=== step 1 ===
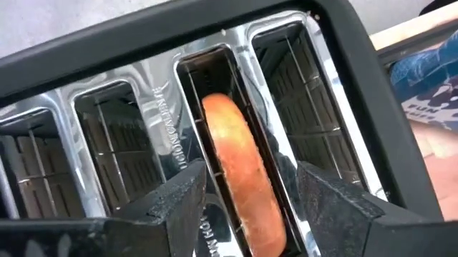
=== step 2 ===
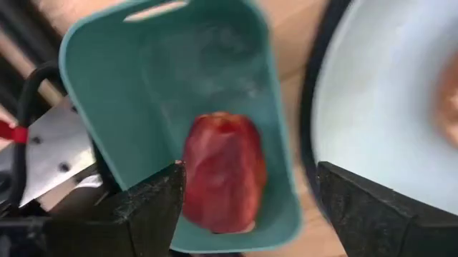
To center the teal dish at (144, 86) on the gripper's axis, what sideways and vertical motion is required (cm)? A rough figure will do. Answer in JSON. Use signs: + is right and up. {"right_cm": -7, "up_cm": 3}
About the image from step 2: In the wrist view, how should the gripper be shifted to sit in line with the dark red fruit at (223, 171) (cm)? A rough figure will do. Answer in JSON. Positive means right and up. {"right_cm": -2, "up_cm": -2}
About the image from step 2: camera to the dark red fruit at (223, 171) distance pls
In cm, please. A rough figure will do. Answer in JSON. {"result_cm": 15}
